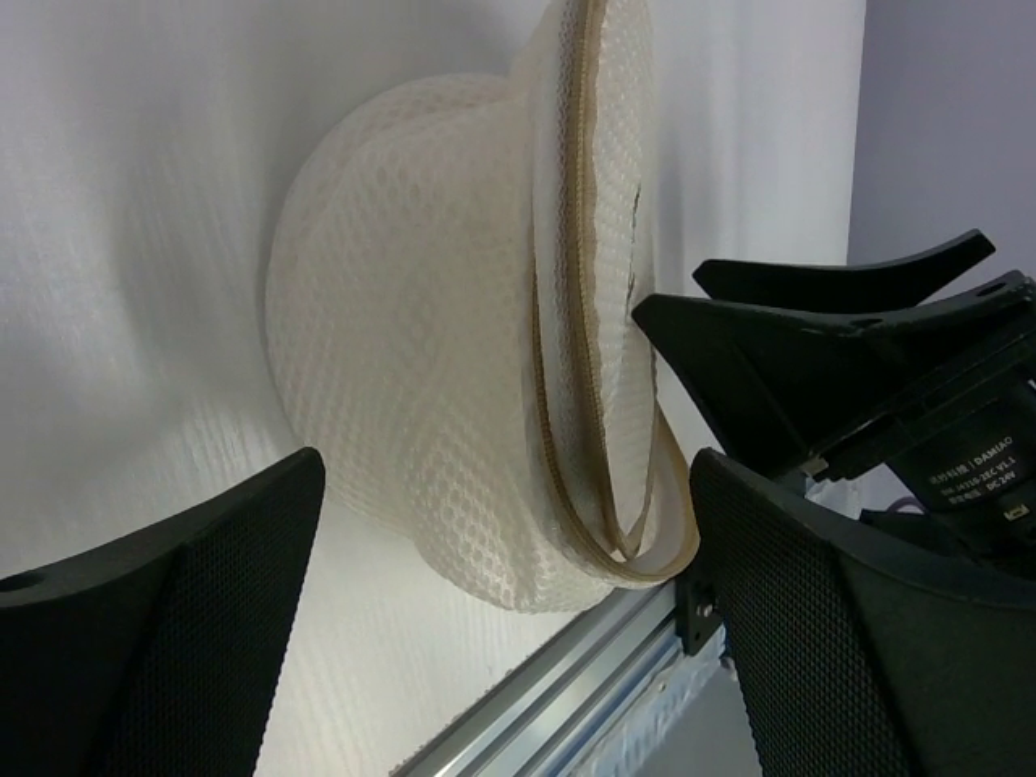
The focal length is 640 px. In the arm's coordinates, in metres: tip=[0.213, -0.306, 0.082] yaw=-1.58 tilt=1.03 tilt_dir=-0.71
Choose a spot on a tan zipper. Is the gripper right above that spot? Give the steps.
Tan zipper: pixel (588, 389)
Spot straight below the gripper: (505, 469)
Error right in the image: about -0.004 m
Error up in the image: about 0.023 m
Image right, in the arm's axes = (cos(yaw), sin(yaw)) = (cos(-1.58), sin(-1.58)) = (-0.009, -1.000)
Image up, in the arm's axes = (-sin(yaw), cos(yaw)) = (1.000, -0.009)
Move = error right * image right + error up * image up = -0.004 * (-0.009, -1.000) + 0.023 * (1.000, -0.009) = (0.023, 0.004) m
New position = tip + move = (0.213, -0.306) + (0.023, 0.004) = (0.236, -0.302) m
Distance to move = sqrt(0.023^2 + 0.004^2) = 0.023 m
Lined up (within 0.02 m)? 0.023 >= 0.02, so no
